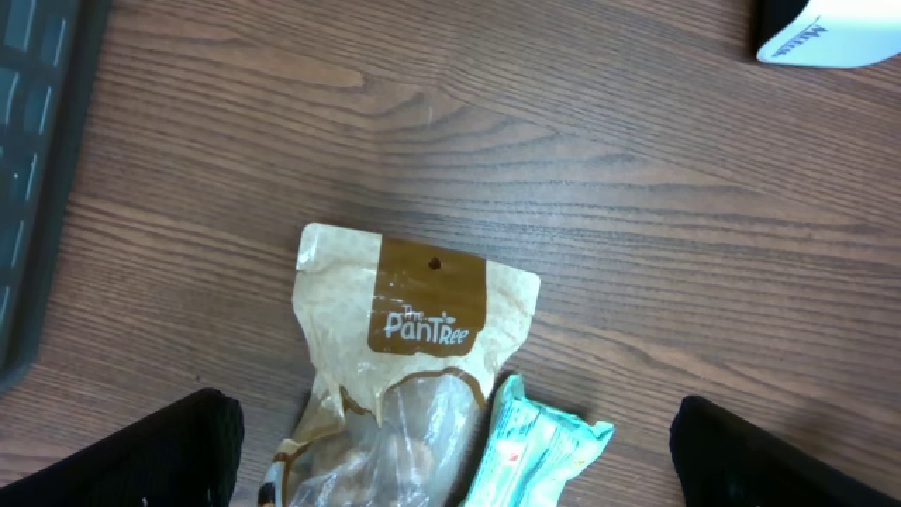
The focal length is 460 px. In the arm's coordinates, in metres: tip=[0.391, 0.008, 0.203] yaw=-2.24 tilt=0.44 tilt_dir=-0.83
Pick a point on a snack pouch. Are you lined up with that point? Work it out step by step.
Snack pouch: pixel (414, 310)
Spot straight below the gripper: (429, 310)
Error right in the image ≈ -0.008 m
Error up in the image ≈ 0.000 m
Image right, in the arm's axes = (cos(yaw), sin(yaw)) = (cos(-2.24), sin(-2.24)) = (-0.620, -0.784)
Image up, in the arm's axes = (-sin(yaw), cos(yaw)) = (0.784, -0.620)
Move = error right × image right + error up × image up = -0.008 × (-0.620, -0.784) + 0.000 × (0.784, -0.620) = (0.005, 0.006) m
Target = tip + move = (0.391, 0.008) + (0.005, 0.006) = (0.396, 0.014) m
Distance to move = √(0.005² + 0.006²) = 0.008 m
Lined up (within 0.02 m)? 0.008 < 0.02, so yes
